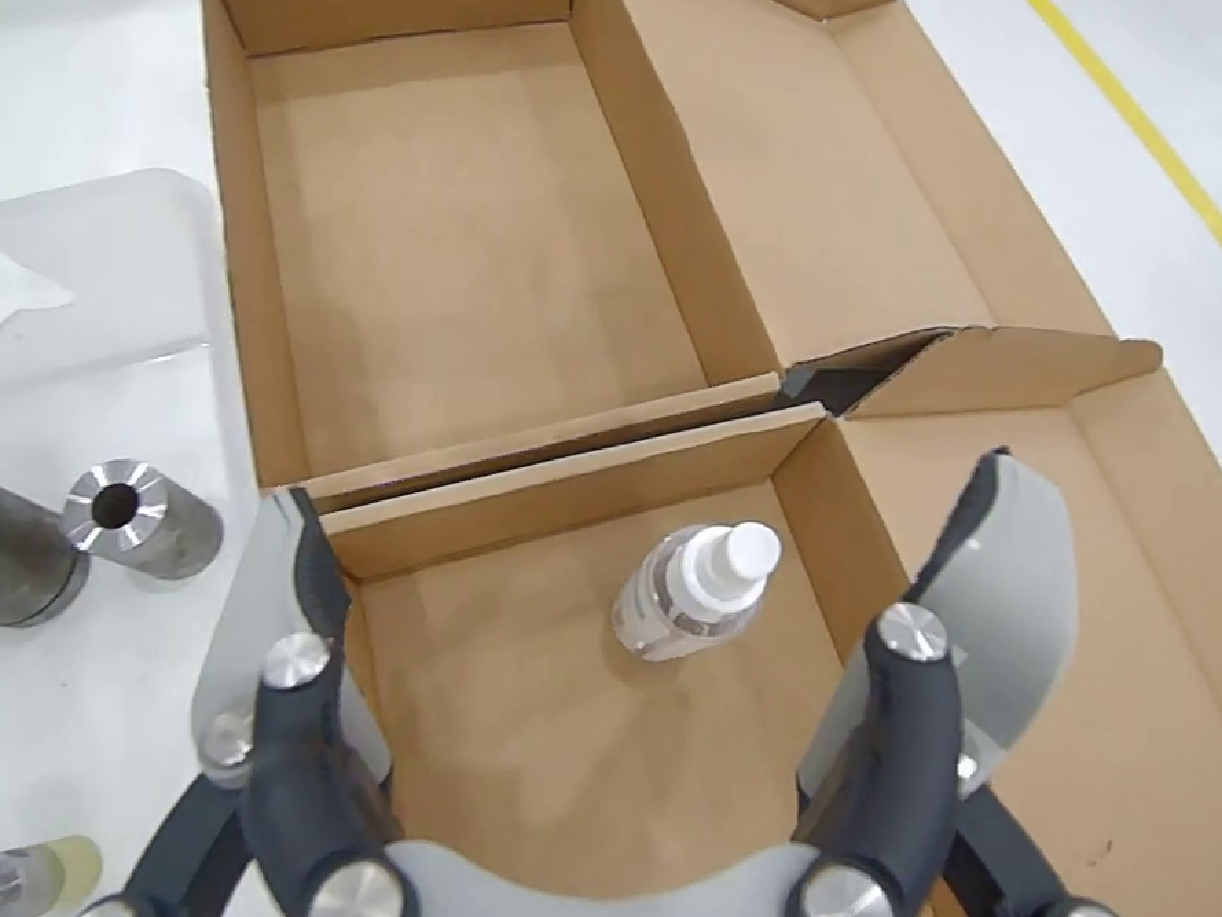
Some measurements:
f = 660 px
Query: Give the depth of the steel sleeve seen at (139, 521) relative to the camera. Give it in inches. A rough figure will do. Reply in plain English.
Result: The steel sleeve seen at (139, 521) appears at a camera distance of 10 in.
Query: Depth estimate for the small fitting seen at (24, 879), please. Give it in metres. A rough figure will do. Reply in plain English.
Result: From where the picture was taken, the small fitting seen at (24, 879) is about 0.20 m away.
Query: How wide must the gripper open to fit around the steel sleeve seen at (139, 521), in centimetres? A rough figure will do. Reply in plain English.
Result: A gripper closing on the steel sleeve seen at (139, 521) needs an opening of about 4 cm.
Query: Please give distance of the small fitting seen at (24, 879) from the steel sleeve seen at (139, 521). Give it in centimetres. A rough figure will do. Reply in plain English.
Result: The small fitting seen at (24, 879) and the steel sleeve seen at (139, 521) sit about 12 cm from each other.
